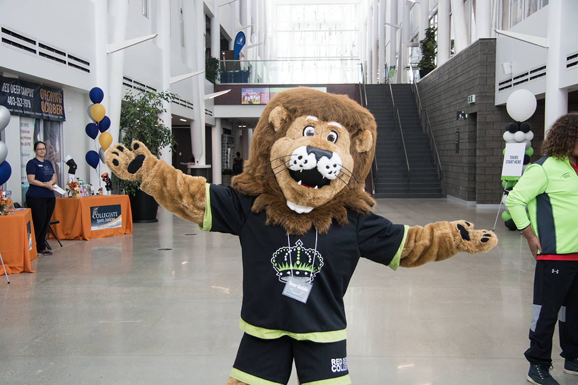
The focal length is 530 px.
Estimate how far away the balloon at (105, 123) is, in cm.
904.7
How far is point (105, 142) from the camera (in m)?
8.820
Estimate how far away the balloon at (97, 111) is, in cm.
892.2
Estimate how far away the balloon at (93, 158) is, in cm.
907.0
